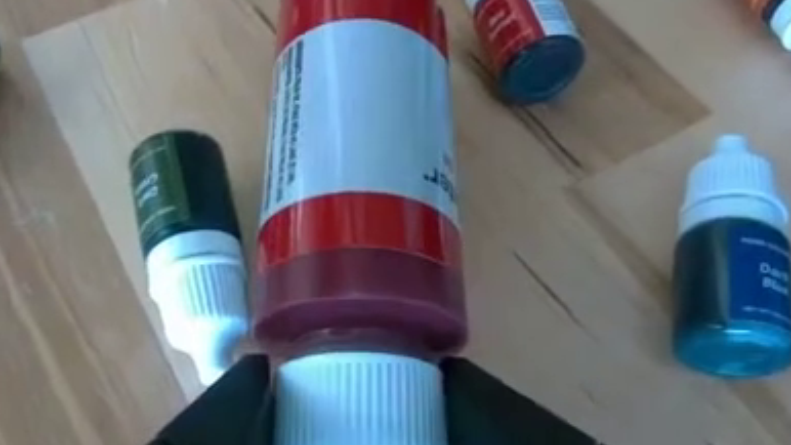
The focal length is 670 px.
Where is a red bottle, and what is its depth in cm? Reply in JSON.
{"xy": [357, 271], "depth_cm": 9.4}
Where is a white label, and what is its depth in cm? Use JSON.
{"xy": [361, 138], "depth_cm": 10.2}
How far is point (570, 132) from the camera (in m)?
0.150
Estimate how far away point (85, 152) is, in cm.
14.9
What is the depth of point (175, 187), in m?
0.123
